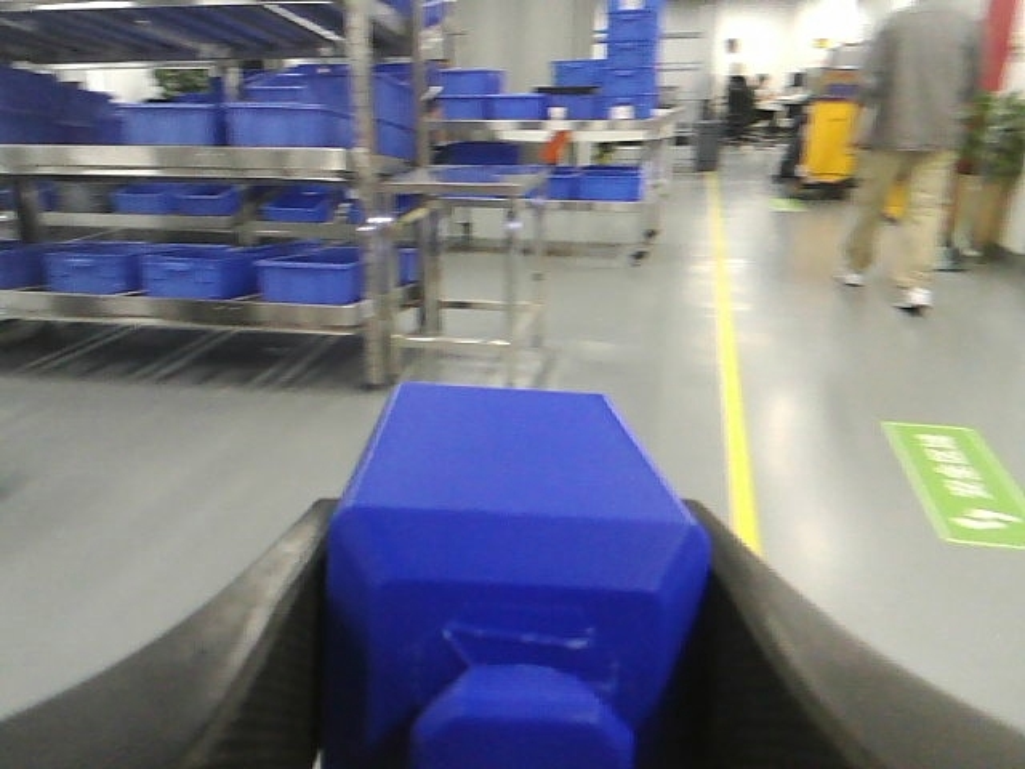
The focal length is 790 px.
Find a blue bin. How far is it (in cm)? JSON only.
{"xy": [325, 276], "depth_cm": 278.7}
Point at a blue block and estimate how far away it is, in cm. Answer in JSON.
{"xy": [506, 716], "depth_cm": 8.0}
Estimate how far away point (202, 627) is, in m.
0.085
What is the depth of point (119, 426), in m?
2.728
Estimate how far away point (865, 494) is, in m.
2.198
